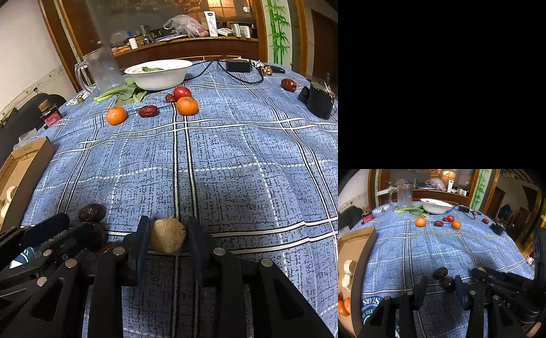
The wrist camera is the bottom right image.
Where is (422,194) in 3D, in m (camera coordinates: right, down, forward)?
(-0.203, -0.672, 0.663)

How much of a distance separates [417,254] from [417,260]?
0.016 m

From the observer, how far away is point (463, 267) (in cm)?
16.6

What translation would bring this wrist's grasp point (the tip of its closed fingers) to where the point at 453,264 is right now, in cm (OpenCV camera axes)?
(2.5, -1.7, 3.7)

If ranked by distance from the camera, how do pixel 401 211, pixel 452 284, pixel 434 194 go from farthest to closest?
1. pixel 434 194
2. pixel 401 211
3. pixel 452 284

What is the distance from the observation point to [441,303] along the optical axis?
11.2 centimetres

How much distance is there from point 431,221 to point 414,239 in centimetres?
11.2

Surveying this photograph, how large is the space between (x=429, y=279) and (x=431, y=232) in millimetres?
144

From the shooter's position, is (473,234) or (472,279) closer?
(472,279)

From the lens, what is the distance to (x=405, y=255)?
16.0 centimetres

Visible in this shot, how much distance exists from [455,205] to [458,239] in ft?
1.397

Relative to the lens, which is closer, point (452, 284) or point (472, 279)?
point (452, 284)

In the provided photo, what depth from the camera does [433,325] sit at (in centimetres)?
8.6

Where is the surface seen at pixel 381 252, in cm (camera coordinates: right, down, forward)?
(-14.1, -0.9, 15.1)

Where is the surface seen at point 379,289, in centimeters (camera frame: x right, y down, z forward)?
(-11.2, 5.9, 10.1)

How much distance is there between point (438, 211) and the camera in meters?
0.304

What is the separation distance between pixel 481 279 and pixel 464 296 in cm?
6.9

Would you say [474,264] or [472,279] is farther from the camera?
[474,264]

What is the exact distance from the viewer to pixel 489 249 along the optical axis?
0.227 meters

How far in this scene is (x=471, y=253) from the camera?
0.201 meters

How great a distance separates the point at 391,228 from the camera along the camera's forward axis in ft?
0.706

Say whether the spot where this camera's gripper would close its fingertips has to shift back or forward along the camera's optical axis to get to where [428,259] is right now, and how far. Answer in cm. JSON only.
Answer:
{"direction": "forward", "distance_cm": 3.4}

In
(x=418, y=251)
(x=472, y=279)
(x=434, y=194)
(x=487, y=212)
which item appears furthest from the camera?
(x=487, y=212)

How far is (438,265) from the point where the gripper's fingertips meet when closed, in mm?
34

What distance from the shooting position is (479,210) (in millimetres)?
919

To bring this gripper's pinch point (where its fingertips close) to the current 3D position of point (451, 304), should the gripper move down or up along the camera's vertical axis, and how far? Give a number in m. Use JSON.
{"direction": "down", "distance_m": 0.043}

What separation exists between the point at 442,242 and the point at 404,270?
11.5 cm
